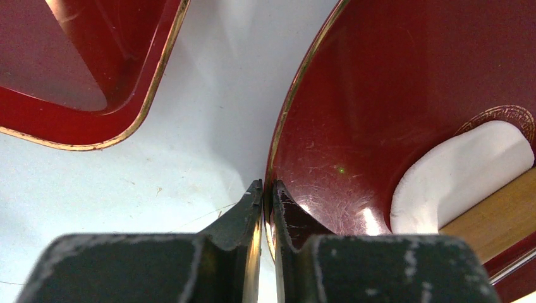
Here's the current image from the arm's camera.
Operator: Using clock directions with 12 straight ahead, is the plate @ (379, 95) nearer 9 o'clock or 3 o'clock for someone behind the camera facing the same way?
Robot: 3 o'clock
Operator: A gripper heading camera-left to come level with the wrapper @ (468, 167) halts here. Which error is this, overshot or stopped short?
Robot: overshot
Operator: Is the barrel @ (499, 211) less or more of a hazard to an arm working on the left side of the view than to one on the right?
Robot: less
